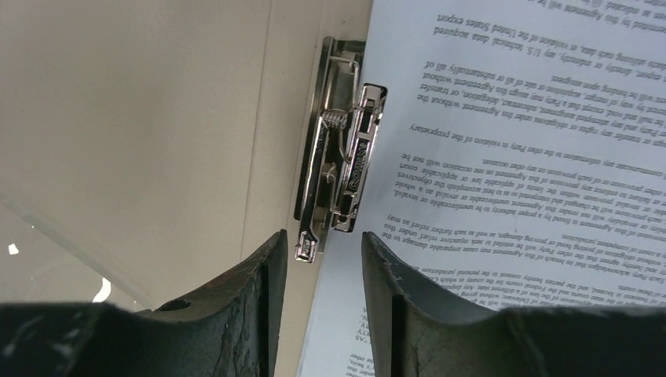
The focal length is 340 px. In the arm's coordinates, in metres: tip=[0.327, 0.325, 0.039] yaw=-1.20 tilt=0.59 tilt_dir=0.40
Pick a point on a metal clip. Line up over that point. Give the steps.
Metal clip: pixel (348, 105)
Spot straight below the gripper: (325, 224)
Error right in the image: about 0.010 m
Error up in the image: about 0.055 m
Image right, in the arm's axes = (cos(yaw), sin(yaw)) = (cos(-1.20), sin(-1.20)) = (0.362, -0.932)
Image up, in the arm's axes = (-sin(yaw), cos(yaw)) = (0.932, 0.362)
Move = error right * image right + error up * image up = 0.010 * (0.362, -0.932) + 0.055 * (0.932, 0.362) = (0.055, 0.011) m
Target = tip + move = (0.327, 0.325) + (0.055, 0.011) = (0.382, 0.336) m
Length of the move = sqrt(0.055^2 + 0.011^2) = 0.056 m
Already lined up (within 0.02 m)? 0.056 >= 0.02, so no
